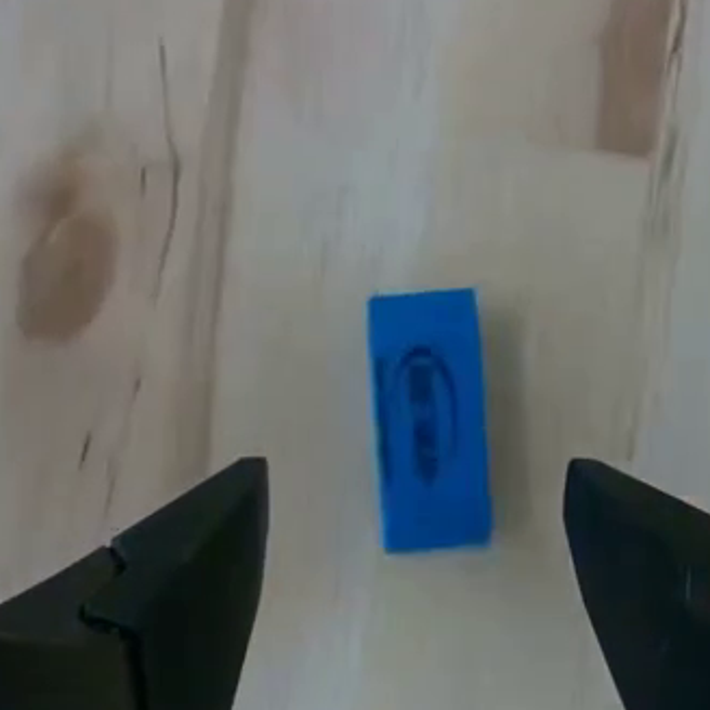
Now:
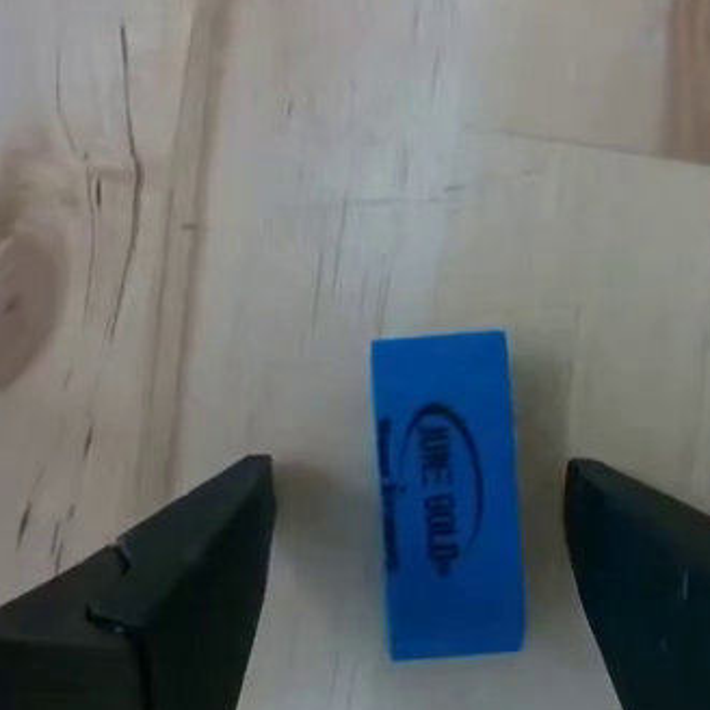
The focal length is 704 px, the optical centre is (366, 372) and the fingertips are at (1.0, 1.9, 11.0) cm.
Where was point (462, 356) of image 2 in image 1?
[440, 309]
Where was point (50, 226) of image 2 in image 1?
[103, 209]
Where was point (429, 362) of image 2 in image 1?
[415, 314]
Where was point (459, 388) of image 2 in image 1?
[439, 334]
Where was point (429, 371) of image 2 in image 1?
[415, 320]
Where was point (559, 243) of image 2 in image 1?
[515, 224]
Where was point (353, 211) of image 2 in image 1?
[352, 197]
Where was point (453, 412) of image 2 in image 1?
[434, 353]
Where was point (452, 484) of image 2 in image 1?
[433, 410]
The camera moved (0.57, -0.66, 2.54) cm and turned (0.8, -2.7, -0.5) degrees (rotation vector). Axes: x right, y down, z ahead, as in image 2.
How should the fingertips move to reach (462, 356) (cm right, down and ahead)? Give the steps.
Same point in image 1: (440, 309)
Lens distortion: small
With the camera's turn undone = (440, 309) rotated by (-0.8, 2.7, 0.5) degrees = (474, 319)
Parallax in y = 319 - 356 = -37 px
Pixels from centre = 319 - 372 = -53 px
Depth = (focal length * move down - pixels from centre * move ahead) / parallax = (704 * (-0.66) - (-53) * 2.54) / (-37) = (-464.64 - (-134.62)) / (-37) = -330.02 / (-37) = 8.9 cm
Right of the camera = (x - centre x) * depth / focal length = (462 - 366) * 8.9 / 704 = 1.2 cm
Down from the camera = (y - centre y) * depth / focal length = (356 - 372) * 8.9 / 704 = -0.2 cm
From the fingertips = (right, down, depth) - fingertips = (1.2, -0.2, 8.9) - (1.0, 1.9, 11.0) = (0.2, -2.1, -2.1) cm
If I closed now, would that point be between the fingertips? no
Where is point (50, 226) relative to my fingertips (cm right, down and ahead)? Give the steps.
Same point in image 1: (103, 209)
Lens distortion: small
With the camera's turn undone = (103, 209) rotated by (-0.8, 2.7, 0.5) degrees = (142, 220)
Parallax in x = 142 - 50 = 92 px
Pixels from centre = 142 - 366 = -224 px
Depth = (focal length * move right - pixels from centre * move ahead) / parallax = (704 * 0.57 - (-224) * 2.54) / 92 = (401.28 - (-568.96)) / 92 = 970.24 / 92 = 10.5 cm
Right of the camera = (x - centre x) * depth / focal length = (50 - 366) * 10.5 / 704 = -4.7 cm
Down from the camera = (y - centre y) * depth / focal length = (226 - 372) * 10.5 / 704 = -2.2 cm
From the fingertips = (right, down, depth) - fingertips = (-4.7, -2.2, 10.5) - (1.0, 1.9, 11.0) = (-5.7, -4.1, -0.5) cm
If I closed now, would that point be between the fingertips? no
